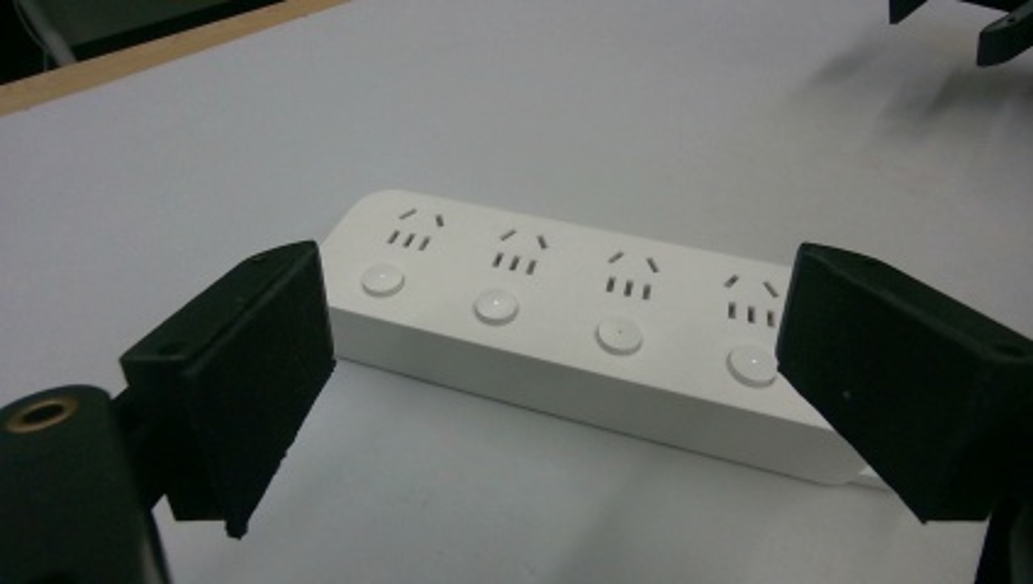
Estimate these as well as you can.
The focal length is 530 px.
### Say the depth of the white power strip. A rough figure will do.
about 172 mm

